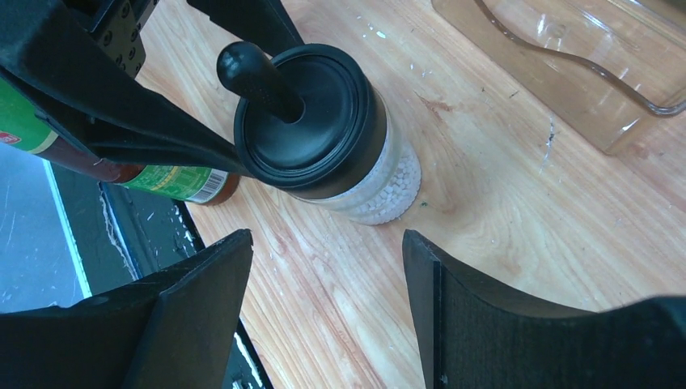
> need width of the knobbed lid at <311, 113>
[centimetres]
6.2 centimetres
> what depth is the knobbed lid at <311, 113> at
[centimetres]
13.3 centimetres
